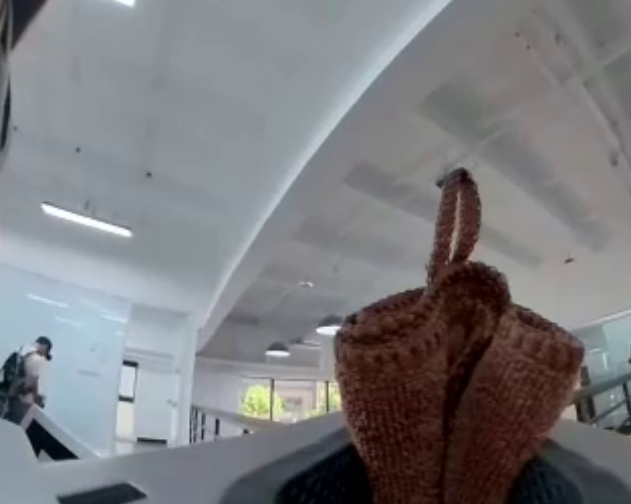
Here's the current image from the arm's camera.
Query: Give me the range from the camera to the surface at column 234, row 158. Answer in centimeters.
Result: 395.7 cm
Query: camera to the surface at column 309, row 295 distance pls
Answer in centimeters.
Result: 745.1 cm
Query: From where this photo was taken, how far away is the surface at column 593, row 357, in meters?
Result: 4.801 m
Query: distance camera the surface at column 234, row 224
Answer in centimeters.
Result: 533.5 cm
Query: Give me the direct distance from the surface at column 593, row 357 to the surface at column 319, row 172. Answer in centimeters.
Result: 751.7 cm
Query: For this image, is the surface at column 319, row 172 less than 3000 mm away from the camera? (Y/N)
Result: Y
